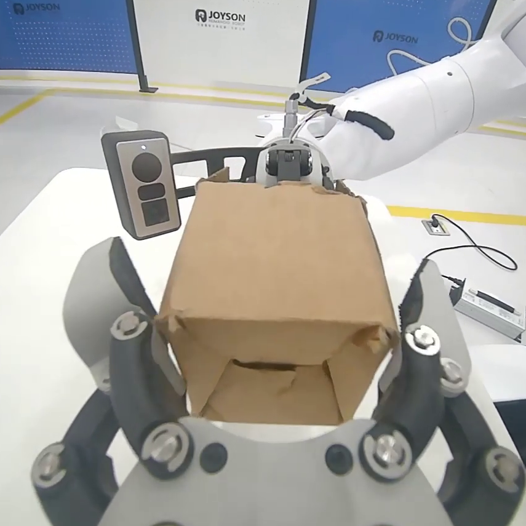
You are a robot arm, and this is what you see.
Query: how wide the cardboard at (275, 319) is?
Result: 7.3 cm wide.
